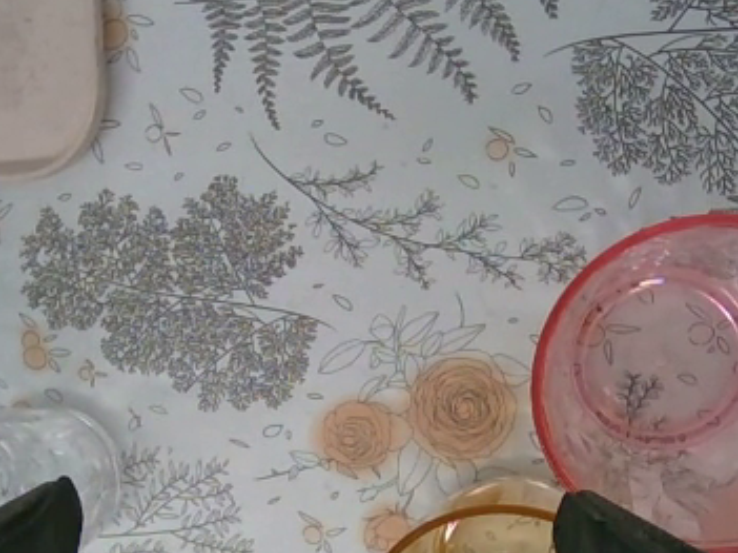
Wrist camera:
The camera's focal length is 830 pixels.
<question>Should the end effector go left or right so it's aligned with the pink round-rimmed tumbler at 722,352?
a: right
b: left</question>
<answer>a</answer>
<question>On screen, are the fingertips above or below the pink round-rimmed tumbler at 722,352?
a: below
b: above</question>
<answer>a</answer>
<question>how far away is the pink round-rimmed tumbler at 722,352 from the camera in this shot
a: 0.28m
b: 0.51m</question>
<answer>a</answer>
